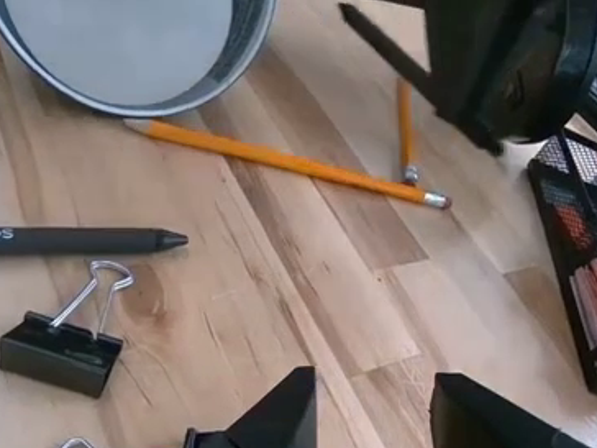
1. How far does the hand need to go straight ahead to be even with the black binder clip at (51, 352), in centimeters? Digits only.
5.3
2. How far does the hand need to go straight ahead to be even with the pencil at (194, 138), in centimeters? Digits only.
17.9
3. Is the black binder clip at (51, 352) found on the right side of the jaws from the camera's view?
No.
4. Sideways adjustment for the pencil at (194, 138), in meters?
left by 0.079
